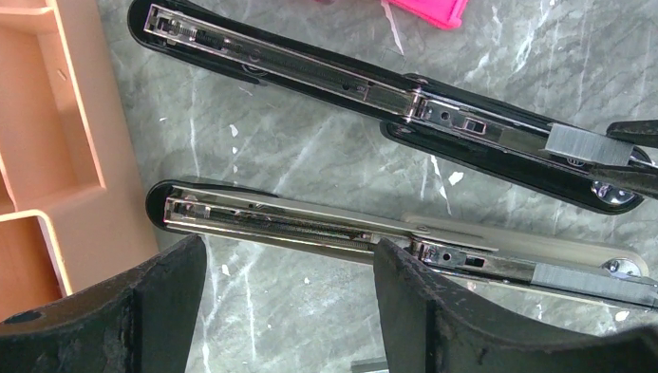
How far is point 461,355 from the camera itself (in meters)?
0.07

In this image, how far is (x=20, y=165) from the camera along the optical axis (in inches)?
6.67

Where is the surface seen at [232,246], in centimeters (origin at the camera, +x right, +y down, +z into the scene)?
(-5.7, 3.5, 23.8)

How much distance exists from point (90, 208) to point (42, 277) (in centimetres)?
8.5

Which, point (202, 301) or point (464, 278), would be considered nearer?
point (464, 278)

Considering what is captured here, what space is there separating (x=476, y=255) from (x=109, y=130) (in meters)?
0.20

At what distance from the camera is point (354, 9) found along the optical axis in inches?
8.64

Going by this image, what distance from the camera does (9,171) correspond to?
0.16 meters

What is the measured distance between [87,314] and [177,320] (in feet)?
0.14

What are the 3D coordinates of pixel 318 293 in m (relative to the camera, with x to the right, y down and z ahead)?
(-0.007, 0.065, 0.247)

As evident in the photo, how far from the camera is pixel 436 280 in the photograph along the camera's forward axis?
10.1cm

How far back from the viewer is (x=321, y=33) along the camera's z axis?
0.22 metres

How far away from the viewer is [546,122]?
217 millimetres

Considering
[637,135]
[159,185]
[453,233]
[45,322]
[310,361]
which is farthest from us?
[310,361]

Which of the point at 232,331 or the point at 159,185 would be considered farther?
the point at 232,331

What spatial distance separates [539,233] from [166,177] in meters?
0.22

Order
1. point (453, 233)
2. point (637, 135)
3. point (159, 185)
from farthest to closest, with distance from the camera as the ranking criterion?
point (453, 233), point (159, 185), point (637, 135)

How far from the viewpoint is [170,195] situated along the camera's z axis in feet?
0.67

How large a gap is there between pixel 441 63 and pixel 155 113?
16.0cm

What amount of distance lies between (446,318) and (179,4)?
184 millimetres

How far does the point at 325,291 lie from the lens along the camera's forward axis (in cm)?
24.7

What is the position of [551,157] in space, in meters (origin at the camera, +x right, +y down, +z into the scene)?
(0.111, -0.015, 0.210)
